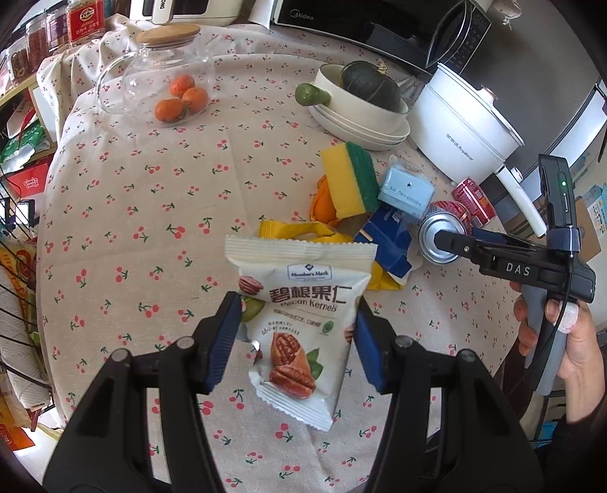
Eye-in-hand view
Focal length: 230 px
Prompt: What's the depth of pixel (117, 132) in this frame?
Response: 0.220 m

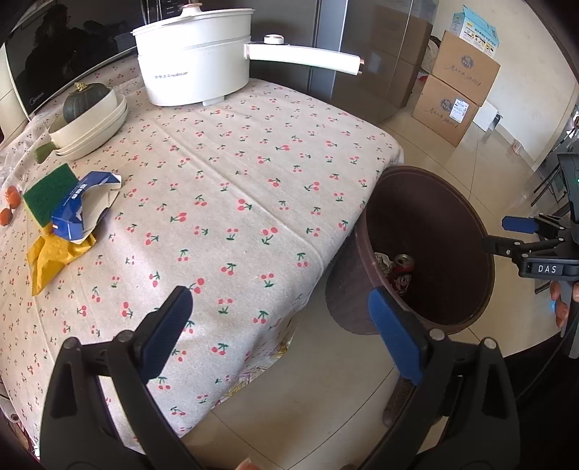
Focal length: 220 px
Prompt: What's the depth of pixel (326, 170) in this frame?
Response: 0.246 m

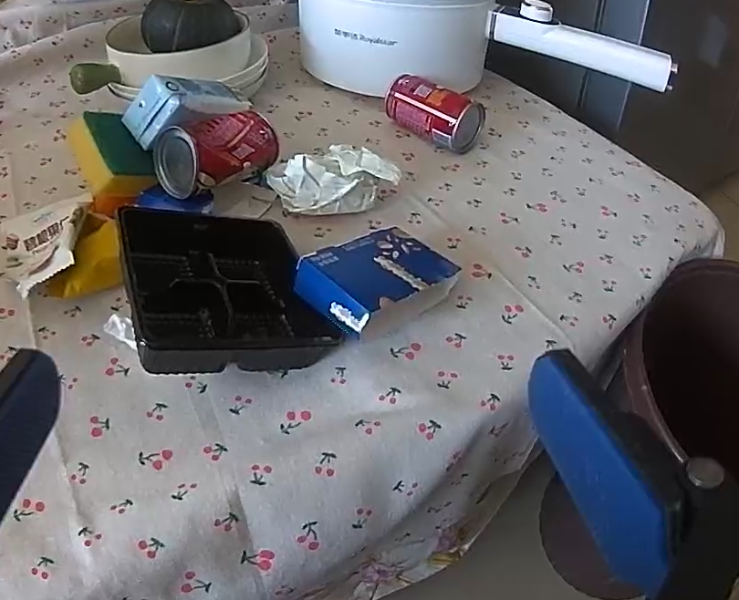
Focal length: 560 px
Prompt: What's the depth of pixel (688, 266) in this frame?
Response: 0.425 m

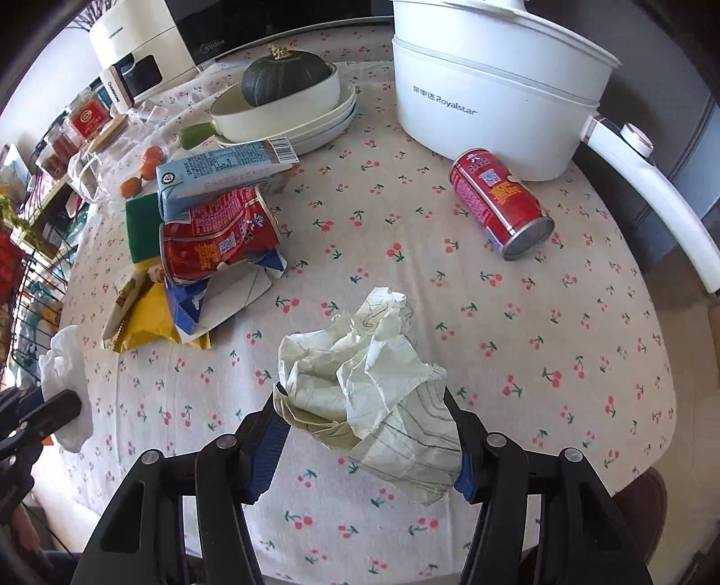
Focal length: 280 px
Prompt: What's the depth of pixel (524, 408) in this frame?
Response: 0.151 m

